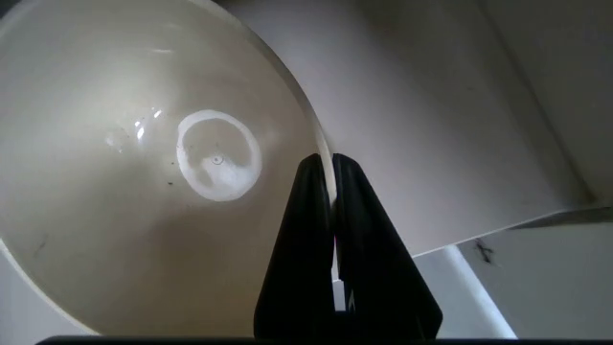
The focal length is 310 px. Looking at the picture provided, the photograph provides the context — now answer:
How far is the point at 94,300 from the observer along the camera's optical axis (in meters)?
0.154

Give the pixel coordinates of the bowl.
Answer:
(182, 163)

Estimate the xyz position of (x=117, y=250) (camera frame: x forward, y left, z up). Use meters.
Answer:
(0.172, 0.104, -0.044)

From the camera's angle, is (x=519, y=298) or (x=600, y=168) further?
(x=519, y=298)

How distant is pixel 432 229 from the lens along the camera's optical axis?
208 millimetres

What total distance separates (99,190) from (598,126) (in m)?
0.273

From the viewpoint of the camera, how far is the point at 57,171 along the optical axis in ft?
0.533

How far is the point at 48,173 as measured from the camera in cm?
15.9

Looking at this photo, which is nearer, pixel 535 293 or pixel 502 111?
pixel 502 111

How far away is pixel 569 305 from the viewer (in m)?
0.249

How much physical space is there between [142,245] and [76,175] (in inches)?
2.05

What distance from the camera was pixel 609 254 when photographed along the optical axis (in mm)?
182

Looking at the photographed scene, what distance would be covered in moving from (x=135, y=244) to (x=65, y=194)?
45 mm

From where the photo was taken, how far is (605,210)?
178 mm

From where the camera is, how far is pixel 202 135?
0.630 ft

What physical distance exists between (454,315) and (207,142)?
563mm

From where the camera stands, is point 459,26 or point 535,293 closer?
point 459,26

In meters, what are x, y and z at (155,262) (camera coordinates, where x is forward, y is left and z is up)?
(0.178, 0.085, -0.051)
